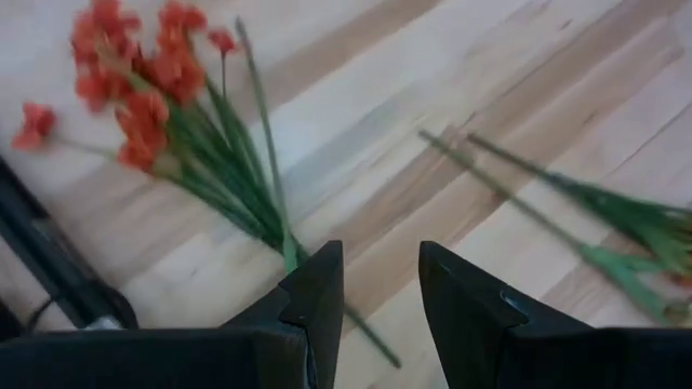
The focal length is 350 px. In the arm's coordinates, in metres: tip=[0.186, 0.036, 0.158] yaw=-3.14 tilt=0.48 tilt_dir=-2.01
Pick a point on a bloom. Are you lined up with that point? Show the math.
Bloom: at (39, 115)
Where the gripper would land: (317, 239)
Error right in the picture ≈ -0.192 m
Error up in the picture ≈ 0.085 m
Picture right, in the arm's axes = (cos(yaw), sin(yaw)) = (cos(-3.14), sin(-3.14)) = (-1.000, -0.002)
Picture up, in the arm's axes = (-sin(yaw), cos(yaw)) = (0.002, -1.000)
Move = error right × picture right + error up × picture up = -0.192 × (-1.000, -0.002) + 0.085 × (0.002, -1.000) = (0.192, -0.085) m
Goal = tip + move = (0.186, 0.036) + (0.192, -0.085) = (0.378, -0.049) m
Length of the move = √(0.192² + (-0.085)²) = 0.210 m
Lined up (within 0.02 m)? 0.210 ≥ 0.02, so no
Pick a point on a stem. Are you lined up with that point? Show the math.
Stem: at (289, 244)
Where the gripper would land: (317, 239)
Error right in the picture ≈ -0.021 m
Error up in the picture ≈ -0.005 m
Picture right, in the arm's axes = (cos(yaw), sin(yaw)) = (cos(-3.14), sin(-3.14)) = (-1.000, -0.002)
Picture up, in the arm's axes = (-sin(yaw), cos(yaw)) = (0.002, -1.000)
Move = error right × picture right + error up × picture up = -0.021 × (-1.000, -0.002) + (-0.005) × (0.002, -1.000) = (0.021, 0.005) m
Goal = tip + move = (0.186, 0.036) + (0.021, 0.005) = (0.207, 0.041) m
Length of the move = √(0.021² + 0.005²) = 0.022 m
Lined up (within 0.02 m)? 0.022 ≥ 0.02, so no
